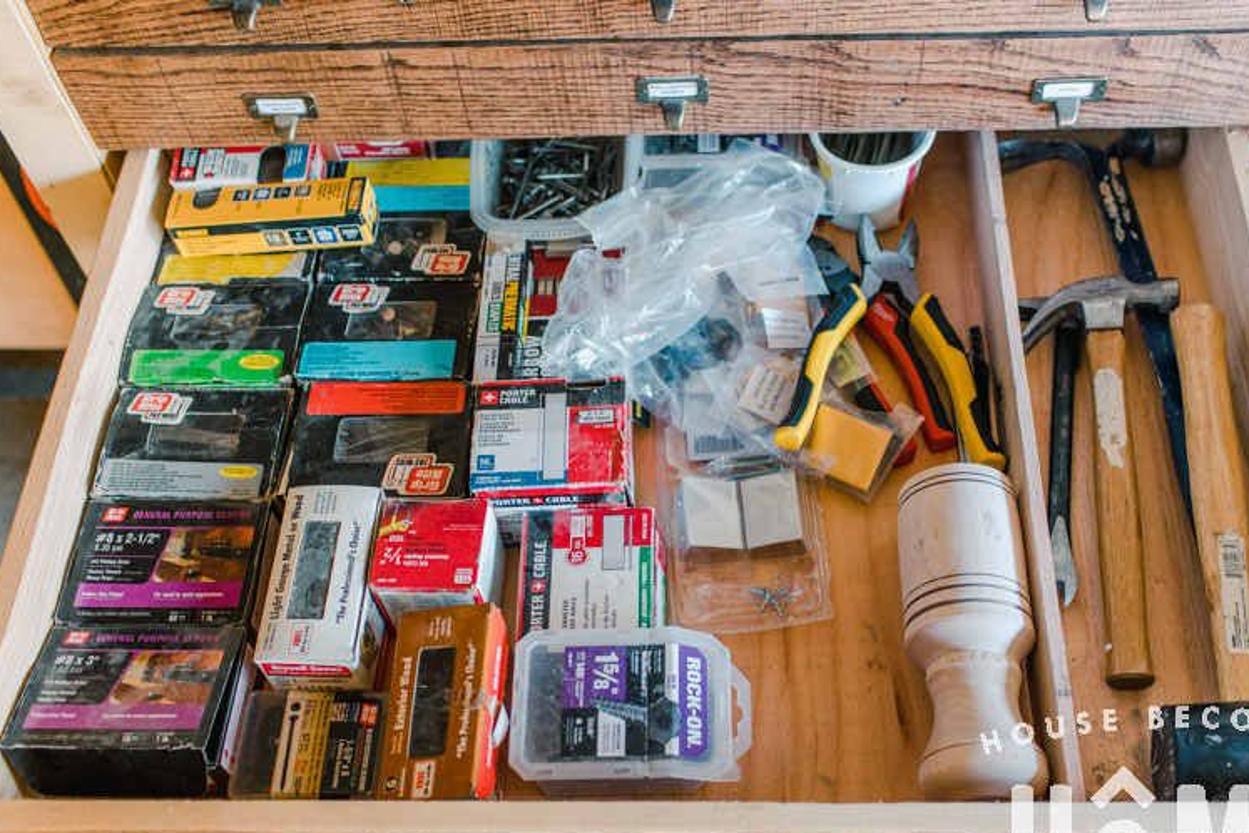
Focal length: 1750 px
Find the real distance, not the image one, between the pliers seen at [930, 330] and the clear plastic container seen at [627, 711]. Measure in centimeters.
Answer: 32.5 cm
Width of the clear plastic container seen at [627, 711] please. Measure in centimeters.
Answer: 8.9 cm
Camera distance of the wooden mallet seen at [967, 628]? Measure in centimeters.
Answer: 95.8 cm
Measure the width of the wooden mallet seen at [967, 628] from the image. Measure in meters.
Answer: 0.068 m
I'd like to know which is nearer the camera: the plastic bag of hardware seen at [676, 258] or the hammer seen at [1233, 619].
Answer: The hammer
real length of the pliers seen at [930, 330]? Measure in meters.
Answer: 0.179 m
